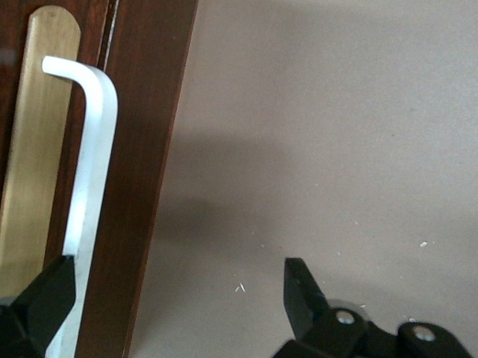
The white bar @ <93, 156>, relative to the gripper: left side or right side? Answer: left
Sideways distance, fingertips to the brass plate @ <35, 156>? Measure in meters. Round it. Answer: left by 0.06 m
